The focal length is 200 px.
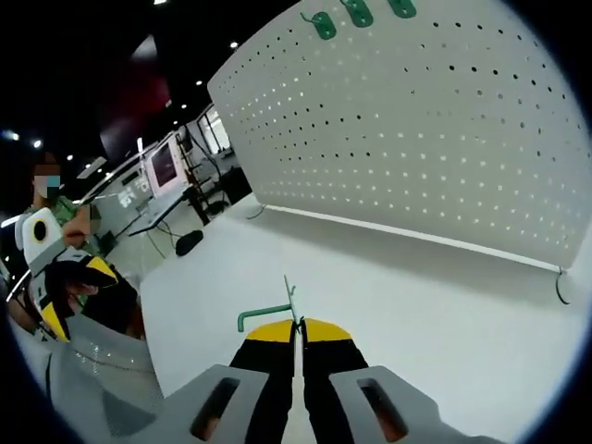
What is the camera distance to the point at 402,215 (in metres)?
0.257

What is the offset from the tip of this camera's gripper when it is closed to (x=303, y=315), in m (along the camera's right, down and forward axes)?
(-0.005, 0.051, 0.096)

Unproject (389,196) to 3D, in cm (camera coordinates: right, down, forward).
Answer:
(12.9, -4.6, 25.4)

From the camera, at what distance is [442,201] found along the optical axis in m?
0.198

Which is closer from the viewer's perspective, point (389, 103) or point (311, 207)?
point (389, 103)

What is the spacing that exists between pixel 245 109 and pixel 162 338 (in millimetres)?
461

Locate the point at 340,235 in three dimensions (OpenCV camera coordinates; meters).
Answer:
(0.071, 0.011, 0.326)

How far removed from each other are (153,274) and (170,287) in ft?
0.518

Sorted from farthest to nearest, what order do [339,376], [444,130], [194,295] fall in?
[194,295], [444,130], [339,376]

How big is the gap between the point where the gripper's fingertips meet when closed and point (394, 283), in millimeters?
137

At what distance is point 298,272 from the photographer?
28.9cm

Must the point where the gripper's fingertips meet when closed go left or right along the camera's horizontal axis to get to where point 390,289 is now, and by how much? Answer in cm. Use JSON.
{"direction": "right", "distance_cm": 9.9}

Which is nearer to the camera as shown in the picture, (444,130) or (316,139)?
(444,130)

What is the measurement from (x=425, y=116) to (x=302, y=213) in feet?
1.043

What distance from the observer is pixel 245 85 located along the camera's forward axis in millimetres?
281

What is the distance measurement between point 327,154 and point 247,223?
0.285 meters

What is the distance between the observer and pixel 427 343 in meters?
0.138

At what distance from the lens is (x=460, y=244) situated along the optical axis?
8.24 inches

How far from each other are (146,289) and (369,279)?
0.534 metres

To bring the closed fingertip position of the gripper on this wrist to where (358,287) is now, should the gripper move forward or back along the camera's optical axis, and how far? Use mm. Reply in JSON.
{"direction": "forward", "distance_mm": 103}

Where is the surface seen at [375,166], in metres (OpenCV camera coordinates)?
(0.103, -0.084, 0.242)

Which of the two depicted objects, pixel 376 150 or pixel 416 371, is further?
pixel 376 150

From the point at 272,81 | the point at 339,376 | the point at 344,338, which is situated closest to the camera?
the point at 339,376

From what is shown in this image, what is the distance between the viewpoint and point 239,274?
0.329 meters

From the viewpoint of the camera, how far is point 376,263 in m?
0.252

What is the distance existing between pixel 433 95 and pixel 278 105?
9.17 inches

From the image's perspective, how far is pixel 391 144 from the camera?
0.670 ft
